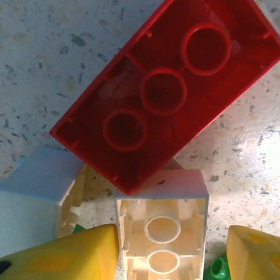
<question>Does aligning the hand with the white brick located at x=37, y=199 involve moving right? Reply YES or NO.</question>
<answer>NO</answer>
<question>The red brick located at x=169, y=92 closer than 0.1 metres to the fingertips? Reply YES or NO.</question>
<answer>YES</answer>
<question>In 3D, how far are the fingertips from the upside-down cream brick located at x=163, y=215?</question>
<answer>0.016 metres</answer>
